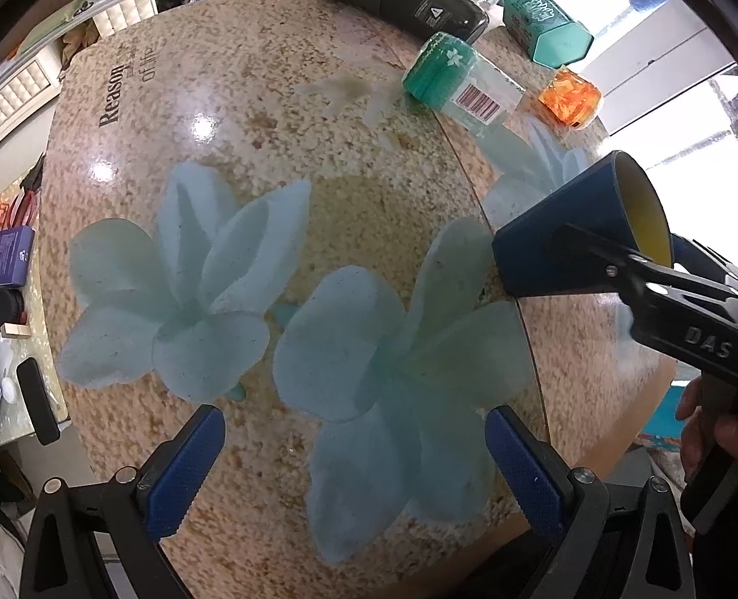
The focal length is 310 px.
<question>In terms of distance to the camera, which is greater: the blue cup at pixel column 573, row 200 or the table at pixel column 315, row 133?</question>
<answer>The table.</answer>
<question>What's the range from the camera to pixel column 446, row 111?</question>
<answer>20.0 centimeters.</answer>
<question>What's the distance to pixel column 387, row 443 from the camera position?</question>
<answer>17.8 centimeters.</answer>
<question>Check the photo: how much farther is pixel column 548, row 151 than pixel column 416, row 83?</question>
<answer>6.9 centimeters.</answer>
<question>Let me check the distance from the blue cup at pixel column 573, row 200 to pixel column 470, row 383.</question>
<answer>13.3 centimeters.</answer>
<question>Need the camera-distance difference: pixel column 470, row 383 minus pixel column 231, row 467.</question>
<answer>4.4 centimeters.</answer>
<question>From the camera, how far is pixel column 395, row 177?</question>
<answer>20.3 centimeters.</answer>
